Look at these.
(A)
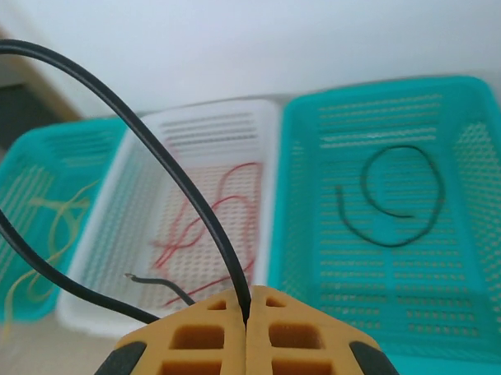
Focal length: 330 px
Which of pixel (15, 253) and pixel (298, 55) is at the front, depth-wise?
pixel (298, 55)
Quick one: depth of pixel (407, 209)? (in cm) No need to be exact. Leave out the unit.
45
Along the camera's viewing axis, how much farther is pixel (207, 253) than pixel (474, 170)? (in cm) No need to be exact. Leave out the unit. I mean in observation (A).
8
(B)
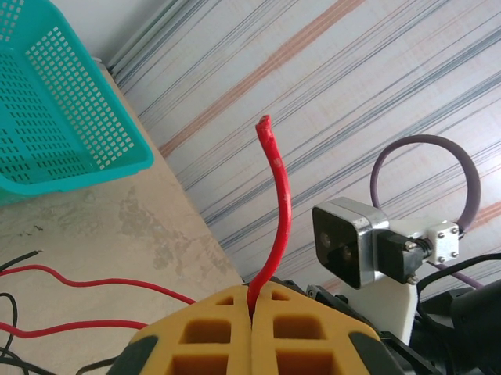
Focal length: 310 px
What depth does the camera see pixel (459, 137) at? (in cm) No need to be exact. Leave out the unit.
61
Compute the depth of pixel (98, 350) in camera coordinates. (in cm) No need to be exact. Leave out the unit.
39
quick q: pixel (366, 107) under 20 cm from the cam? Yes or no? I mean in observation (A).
No.
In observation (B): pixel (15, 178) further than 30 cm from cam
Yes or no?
Yes.
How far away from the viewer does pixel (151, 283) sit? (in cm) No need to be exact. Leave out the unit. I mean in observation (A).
49
